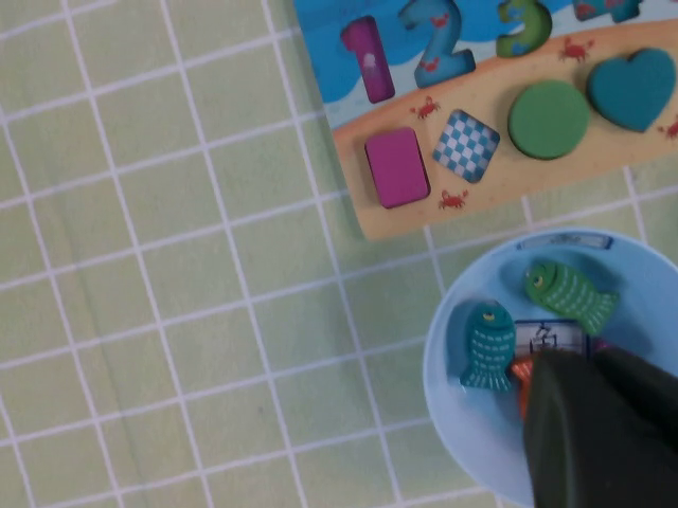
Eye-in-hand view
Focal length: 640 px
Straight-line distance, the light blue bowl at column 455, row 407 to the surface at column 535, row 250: 8 centimeters.
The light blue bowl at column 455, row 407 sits 29 centimeters from the camera.
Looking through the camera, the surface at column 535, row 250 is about 29 centimeters away.
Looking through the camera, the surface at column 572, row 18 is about 29 centimeters away.
